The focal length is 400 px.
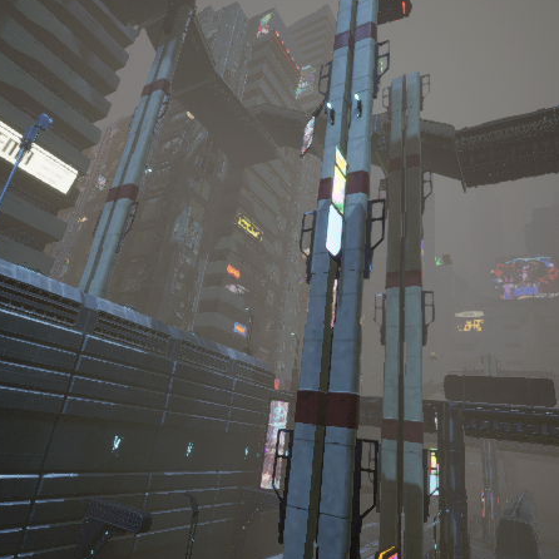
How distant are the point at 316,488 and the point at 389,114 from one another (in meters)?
27.8

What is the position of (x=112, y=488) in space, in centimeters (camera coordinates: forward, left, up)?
(1973, 808, -1009)

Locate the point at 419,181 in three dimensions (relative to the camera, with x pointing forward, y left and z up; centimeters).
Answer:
(2756, -972, 684)

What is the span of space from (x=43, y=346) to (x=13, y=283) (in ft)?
9.61

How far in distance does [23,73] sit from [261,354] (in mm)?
40277

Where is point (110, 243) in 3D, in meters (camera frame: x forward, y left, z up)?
(24.01, 10.02, 2.15)

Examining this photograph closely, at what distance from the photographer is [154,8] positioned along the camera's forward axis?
35281 millimetres

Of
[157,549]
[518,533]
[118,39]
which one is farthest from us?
[118,39]

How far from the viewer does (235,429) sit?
28.2m

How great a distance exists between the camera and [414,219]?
26.5 metres

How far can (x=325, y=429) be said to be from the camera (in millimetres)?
13888

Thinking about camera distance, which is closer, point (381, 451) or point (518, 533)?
point (381, 451)

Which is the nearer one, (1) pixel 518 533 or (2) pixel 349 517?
(2) pixel 349 517

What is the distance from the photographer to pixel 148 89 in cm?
2907

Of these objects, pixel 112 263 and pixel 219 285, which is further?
pixel 219 285

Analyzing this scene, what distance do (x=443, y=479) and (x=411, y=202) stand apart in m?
18.6

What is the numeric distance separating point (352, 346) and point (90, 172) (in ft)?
169

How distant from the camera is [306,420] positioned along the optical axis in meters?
13.8

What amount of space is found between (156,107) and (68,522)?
24.7 metres

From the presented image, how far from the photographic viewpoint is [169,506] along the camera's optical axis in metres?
22.7

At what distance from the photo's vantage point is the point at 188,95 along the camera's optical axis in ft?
129

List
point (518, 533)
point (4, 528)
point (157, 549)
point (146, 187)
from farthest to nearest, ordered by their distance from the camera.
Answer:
point (146, 187), point (518, 533), point (157, 549), point (4, 528)

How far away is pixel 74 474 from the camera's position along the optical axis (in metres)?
18.3
